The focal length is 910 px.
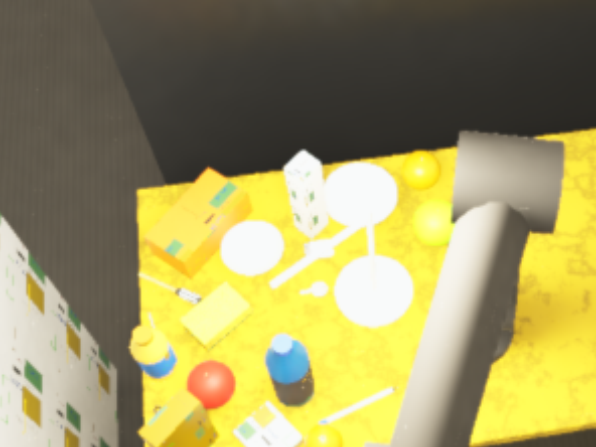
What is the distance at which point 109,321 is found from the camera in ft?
8.390

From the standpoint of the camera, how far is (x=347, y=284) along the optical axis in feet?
5.241

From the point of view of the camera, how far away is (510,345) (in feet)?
4.941

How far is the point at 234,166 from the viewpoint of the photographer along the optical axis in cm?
211.7

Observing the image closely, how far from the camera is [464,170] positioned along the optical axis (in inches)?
36.50

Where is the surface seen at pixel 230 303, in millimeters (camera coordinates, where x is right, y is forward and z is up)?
(-113, 1580, -137)

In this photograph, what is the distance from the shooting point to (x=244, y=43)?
177.7 cm

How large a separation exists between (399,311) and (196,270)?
14.48 inches

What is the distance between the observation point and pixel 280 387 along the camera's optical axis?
4.700ft

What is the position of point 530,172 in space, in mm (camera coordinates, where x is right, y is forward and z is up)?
(238, 916, 53)

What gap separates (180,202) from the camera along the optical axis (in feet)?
5.435

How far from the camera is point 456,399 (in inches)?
35.04

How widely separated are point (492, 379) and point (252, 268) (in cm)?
46.6

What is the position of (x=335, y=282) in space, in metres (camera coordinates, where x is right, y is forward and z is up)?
(0.067, 1.618, -0.106)
